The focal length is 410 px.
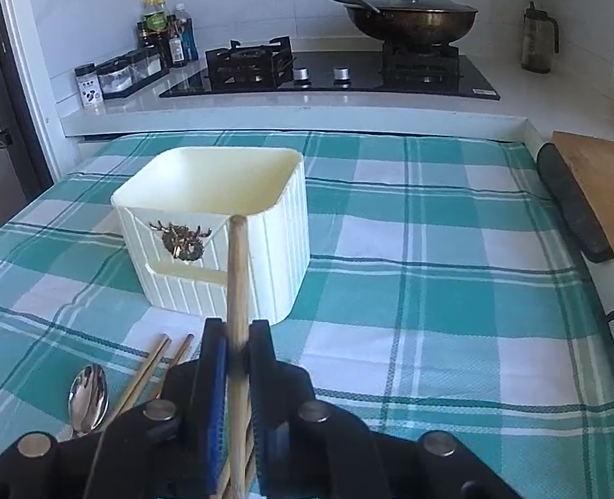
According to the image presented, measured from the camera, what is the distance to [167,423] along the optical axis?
6.9cm

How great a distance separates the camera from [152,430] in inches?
2.63

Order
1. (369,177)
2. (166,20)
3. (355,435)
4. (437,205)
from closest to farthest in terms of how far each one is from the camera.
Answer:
(355,435)
(437,205)
(369,177)
(166,20)

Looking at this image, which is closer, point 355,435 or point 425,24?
point 355,435

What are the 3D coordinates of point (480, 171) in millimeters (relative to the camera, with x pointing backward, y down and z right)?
(-596, -117, 279)

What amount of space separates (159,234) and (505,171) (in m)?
0.527

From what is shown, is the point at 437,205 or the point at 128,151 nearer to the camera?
the point at 437,205

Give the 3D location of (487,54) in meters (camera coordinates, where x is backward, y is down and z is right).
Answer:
(-1.066, -0.575, 0.582)

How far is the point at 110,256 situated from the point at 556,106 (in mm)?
843

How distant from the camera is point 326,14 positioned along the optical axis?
1.105m

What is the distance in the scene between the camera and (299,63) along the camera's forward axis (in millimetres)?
999

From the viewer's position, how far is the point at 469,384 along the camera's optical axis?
1.025 feet

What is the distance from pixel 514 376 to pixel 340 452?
0.313 metres

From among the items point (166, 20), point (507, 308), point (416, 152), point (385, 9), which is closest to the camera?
point (507, 308)

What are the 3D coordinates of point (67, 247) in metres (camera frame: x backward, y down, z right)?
(-0.497, 0.001, -0.330)

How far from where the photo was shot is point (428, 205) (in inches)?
20.82

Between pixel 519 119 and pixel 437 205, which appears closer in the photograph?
pixel 437 205

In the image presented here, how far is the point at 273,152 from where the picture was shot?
1.328 ft

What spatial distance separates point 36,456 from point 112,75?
1053mm

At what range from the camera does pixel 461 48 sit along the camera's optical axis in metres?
1.078

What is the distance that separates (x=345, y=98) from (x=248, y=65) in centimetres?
32.1

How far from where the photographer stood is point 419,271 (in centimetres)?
42.8

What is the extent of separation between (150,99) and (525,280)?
2.807ft
